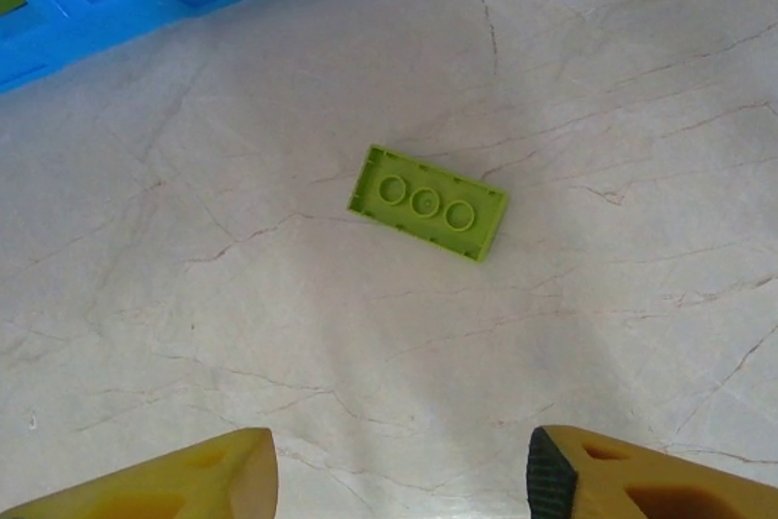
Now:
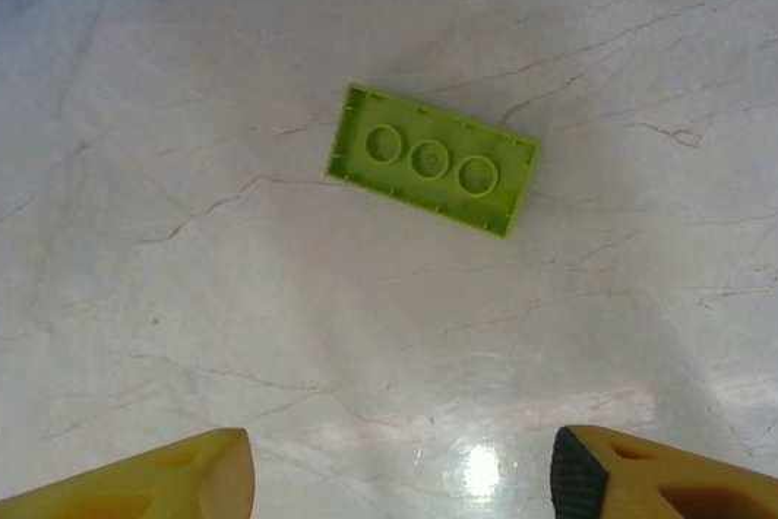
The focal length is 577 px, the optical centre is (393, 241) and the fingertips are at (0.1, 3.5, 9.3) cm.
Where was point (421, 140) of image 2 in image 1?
[420, 188]
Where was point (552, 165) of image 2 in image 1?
[516, 214]
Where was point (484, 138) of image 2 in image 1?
[467, 188]
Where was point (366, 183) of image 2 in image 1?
[376, 218]
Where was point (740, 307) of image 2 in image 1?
[654, 328]
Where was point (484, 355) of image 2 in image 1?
[458, 363]
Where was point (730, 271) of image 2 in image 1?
[646, 299]
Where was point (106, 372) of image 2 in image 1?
[142, 370]
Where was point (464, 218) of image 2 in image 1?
[448, 246]
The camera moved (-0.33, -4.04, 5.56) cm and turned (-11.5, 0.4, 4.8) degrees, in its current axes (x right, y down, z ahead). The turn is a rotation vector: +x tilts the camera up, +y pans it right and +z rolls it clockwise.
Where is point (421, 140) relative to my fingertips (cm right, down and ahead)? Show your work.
Same point in image 1: (420, 188)
Lens distortion: small
With the camera's turn undone = (420, 188) rotated by (11.5, -0.4, -4.8) degrees = (407, 66)
Parallax in y = 66 - 140 = -74 px
Pixels from centre = 66 - 241 = -175 px
Depth = (focal length × move down - pixels from centre × move ahead) / parallax = (577 × (-4.04) - (-175) × 5.56) / (-74) = (-2331.08 - (-973)) / (-74) = -1358.08 / (-74) = 18.4 cm
Right of the camera = (x - centre x) × depth / focal length = (421 - 393) × 18.4 / 577 = 0.9 cm
Down from the camera = (y - centre y) × depth / focal length = (140 - 241) × 18.4 / 577 = -3.2 cm
Offset = (right, down, depth) - fingertips = (0.9, -3.2, 18.4) - (0.1, 3.5, 9.3) = (0.8, -6.7, 9.1) cm
Would closing now pinch that exact spot? no
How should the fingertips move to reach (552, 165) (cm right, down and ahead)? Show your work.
Same point in image 1: (516, 214)
Lens distortion: small
With the camera's turn undone = (516, 214) rotated by (11.5, -0.4, -4.8) degrees = (508, 85)
Parallax in y = 85 - 165 = -80 px
Pixels from centre = 85 - 241 = -156 px
Depth = (focal length × move down - pixels from centre × move ahead) / parallax = (577 × (-4.04) - (-156) × 5.56) / (-80) = (-2331.08 - (-867.36)) / (-80) = -1463.72 / (-80) = 18.3 cm
Right of the camera = (x - centre x) × depth / focal length = (552 - 393) × 18.3 / 577 = 5.0 cm
Down from the camera = (y - centre y) × depth / focal length = (165 - 241) × 18.3 / 577 = -2.4 cm
Offset = (right, down, depth) - fingertips = (5.0, -2.4, 18.3) - (0.1, 3.5, 9.3) = (4.9, -5.9, 9.0) cm
Would closing now pinch that exact spot? no
